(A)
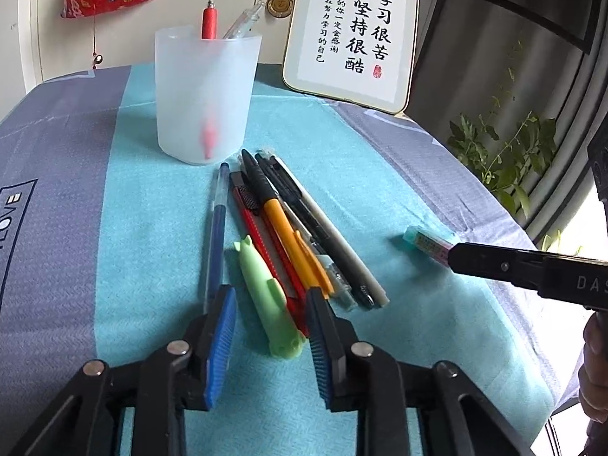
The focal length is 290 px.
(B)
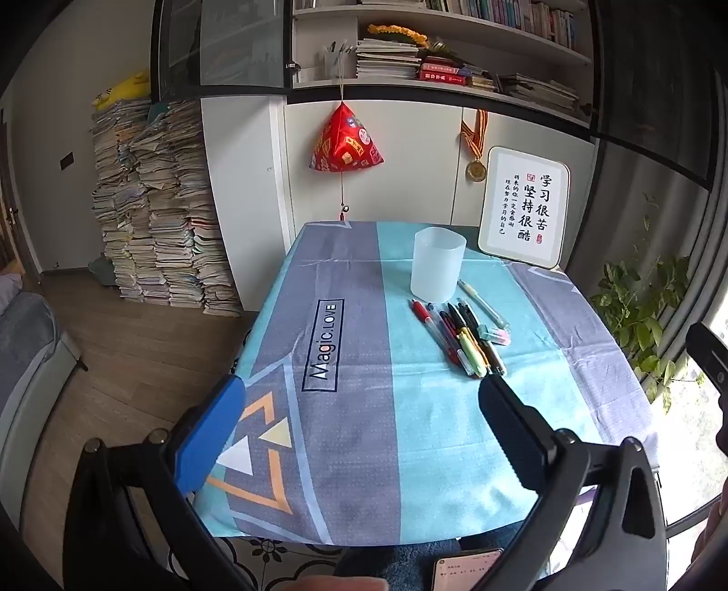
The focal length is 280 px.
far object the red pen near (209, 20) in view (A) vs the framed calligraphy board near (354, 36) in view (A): framed calligraphy board
